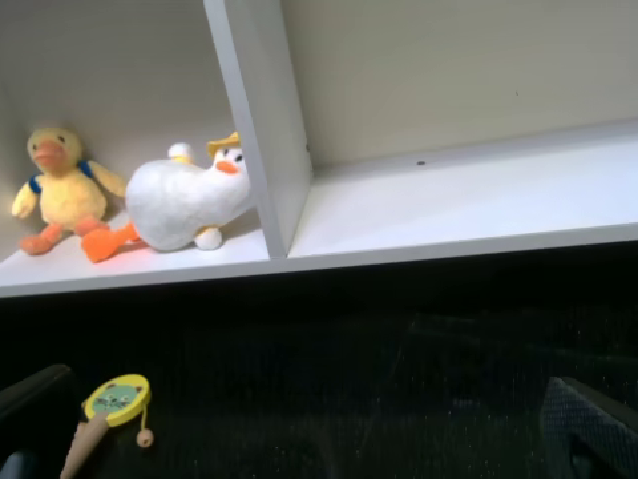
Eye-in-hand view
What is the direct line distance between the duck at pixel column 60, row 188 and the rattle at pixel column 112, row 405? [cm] 22.0cm
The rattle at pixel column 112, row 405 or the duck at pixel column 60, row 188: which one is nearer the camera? the rattle
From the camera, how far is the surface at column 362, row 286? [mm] 392mm
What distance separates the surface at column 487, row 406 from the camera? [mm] 272mm
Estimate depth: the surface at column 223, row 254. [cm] 33.8cm
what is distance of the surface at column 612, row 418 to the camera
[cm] 6.8cm
